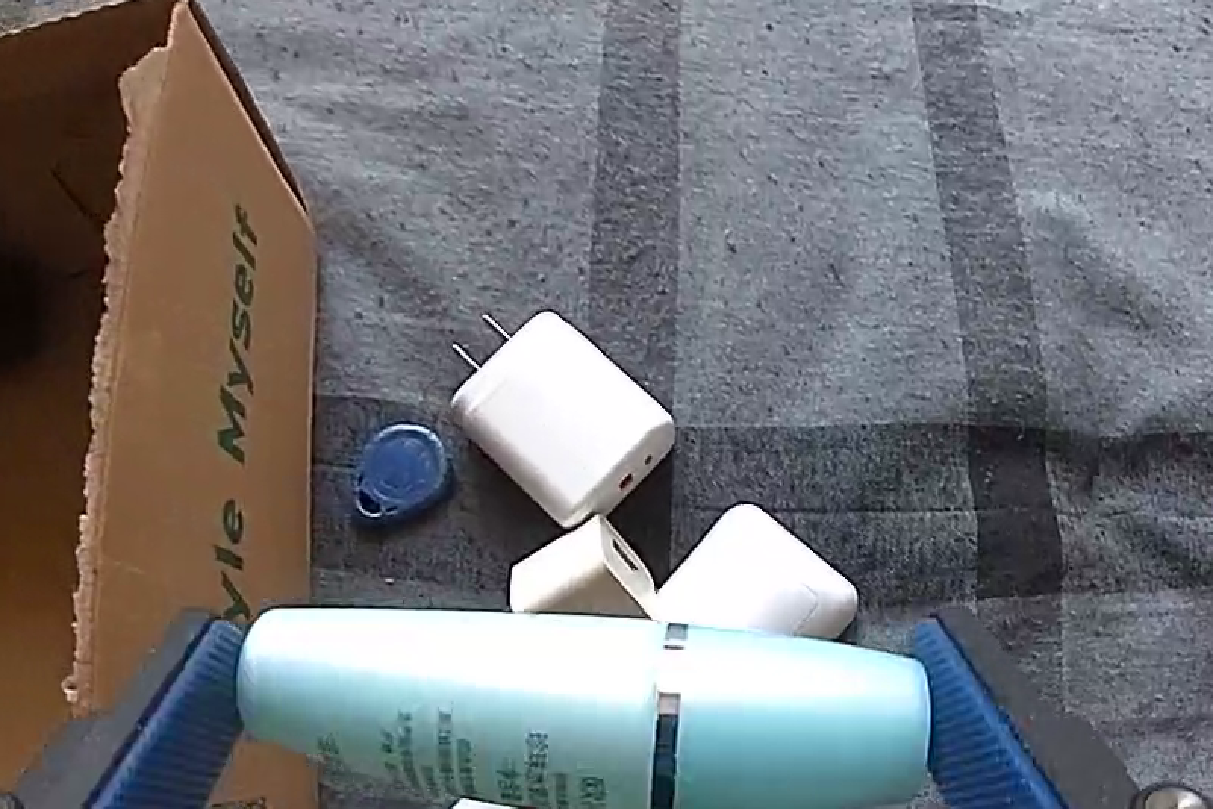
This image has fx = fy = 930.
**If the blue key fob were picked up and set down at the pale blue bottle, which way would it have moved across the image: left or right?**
right

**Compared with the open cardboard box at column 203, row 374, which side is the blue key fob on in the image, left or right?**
right

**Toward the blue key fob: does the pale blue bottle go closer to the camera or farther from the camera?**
farther

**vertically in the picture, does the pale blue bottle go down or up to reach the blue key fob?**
up

